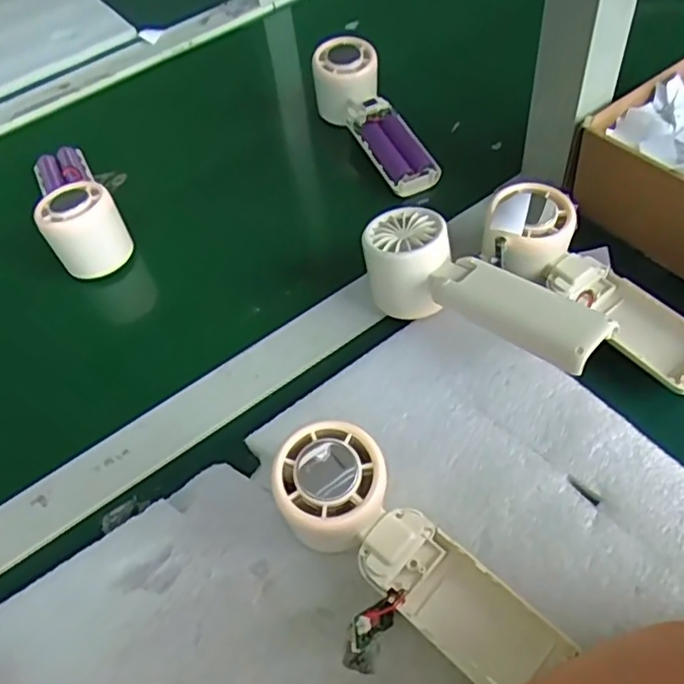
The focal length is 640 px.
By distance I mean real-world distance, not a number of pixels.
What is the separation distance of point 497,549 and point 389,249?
0.187m

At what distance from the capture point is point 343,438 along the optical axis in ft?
1.042

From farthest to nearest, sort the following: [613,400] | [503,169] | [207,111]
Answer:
[207,111]
[503,169]
[613,400]

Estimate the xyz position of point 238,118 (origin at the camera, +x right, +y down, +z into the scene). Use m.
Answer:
(-0.133, -0.289, 0.827)

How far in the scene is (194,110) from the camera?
32.31 inches

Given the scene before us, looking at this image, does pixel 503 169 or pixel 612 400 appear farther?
pixel 503 169

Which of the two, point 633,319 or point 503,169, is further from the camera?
point 503,169

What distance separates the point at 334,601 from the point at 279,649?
1.39 inches

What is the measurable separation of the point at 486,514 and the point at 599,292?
0.166 metres

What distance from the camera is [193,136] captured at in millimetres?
840

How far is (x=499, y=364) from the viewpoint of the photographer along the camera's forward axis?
0.392 metres

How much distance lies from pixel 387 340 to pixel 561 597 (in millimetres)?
182

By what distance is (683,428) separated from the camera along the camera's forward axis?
1.183ft

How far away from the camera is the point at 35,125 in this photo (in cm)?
68.1

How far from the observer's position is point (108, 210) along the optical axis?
48.4 cm

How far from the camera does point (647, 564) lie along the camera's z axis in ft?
1.041

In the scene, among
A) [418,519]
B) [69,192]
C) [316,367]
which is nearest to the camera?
[418,519]

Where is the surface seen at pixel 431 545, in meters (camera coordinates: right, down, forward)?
(0.045, 0.102, 0.320)

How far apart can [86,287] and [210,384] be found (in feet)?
0.538

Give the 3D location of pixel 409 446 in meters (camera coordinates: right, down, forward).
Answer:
(0.039, 0.060, 0.369)

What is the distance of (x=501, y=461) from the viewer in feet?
1.173

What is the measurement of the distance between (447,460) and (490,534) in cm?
4.6
